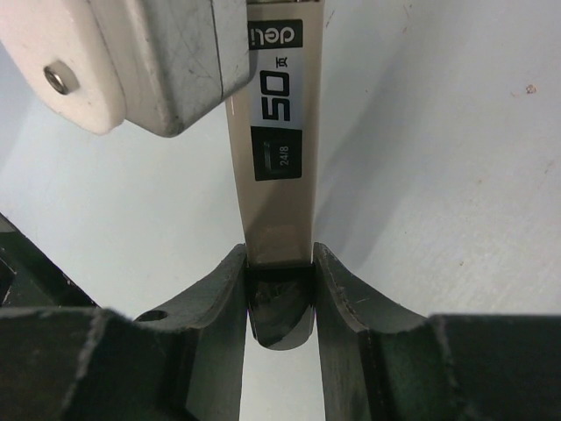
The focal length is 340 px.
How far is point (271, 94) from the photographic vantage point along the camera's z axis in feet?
0.277

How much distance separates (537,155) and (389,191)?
0.067 metres

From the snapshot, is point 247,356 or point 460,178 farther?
point 247,356

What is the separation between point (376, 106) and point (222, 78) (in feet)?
0.408

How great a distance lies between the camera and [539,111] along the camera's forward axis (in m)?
0.154

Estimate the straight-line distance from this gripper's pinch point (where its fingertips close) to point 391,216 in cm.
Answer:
6.4

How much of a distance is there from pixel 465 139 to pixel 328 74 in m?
0.078

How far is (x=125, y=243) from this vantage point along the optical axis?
233mm

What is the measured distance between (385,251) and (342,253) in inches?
0.88

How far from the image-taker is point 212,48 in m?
0.067

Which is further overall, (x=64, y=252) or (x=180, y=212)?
(x=64, y=252)

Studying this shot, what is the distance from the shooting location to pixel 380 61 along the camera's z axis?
176 mm

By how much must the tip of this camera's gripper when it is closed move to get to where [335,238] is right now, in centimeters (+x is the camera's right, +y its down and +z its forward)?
(2.9, -0.3, 3.6)

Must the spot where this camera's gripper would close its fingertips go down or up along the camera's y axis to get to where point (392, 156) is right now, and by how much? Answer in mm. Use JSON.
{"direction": "up", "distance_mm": 46}

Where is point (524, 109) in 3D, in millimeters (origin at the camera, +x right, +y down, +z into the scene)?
(111, -48, 156)

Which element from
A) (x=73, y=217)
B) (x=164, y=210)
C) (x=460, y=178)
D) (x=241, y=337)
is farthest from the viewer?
(x=73, y=217)

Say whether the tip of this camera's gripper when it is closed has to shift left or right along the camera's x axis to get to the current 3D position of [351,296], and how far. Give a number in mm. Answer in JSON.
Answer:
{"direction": "right", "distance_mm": 18}

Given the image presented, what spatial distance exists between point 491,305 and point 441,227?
4.3 cm

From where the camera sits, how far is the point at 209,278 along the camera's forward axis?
10.2 cm

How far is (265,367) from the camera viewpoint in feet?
0.659

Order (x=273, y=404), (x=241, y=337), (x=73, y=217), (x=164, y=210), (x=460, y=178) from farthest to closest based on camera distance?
(x=73, y=217), (x=164, y=210), (x=273, y=404), (x=460, y=178), (x=241, y=337)

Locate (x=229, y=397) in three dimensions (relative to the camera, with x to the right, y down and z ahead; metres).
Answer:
(-0.013, 0.043, 0.079)

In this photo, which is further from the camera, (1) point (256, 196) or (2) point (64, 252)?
(2) point (64, 252)

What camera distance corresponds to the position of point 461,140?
0.165 m

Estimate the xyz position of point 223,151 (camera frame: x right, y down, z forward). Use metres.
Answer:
(-0.036, -0.037, 0.206)

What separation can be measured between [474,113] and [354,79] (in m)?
0.061

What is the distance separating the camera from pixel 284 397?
0.198 metres
